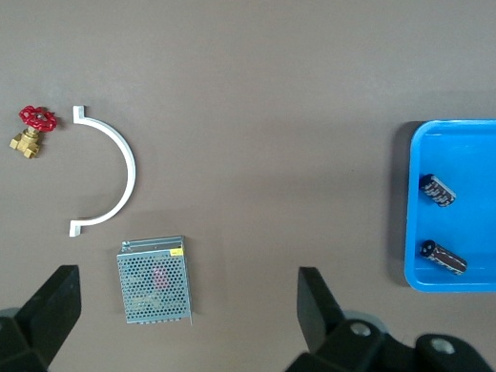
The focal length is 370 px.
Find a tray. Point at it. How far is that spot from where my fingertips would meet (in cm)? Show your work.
Where the fingertips would meet: pixel (188, 286), depth ≈ 16.4 cm
Tray: pixel (411, 201), depth ≈ 54.8 cm
Ahead = object depth − fingertip depth = 54.8 − 16.4 = 38.4 cm
Right of the fingertips ≈ 30.8 cm
Down from the fingertips ≈ 1.9 cm
Straight-line distance = √(ahead² + right² + down²) = √(38.4² + 30.8² + 1.9²) = 49.3 cm
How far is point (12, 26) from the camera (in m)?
0.547
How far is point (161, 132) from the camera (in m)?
0.565
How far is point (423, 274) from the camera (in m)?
0.577
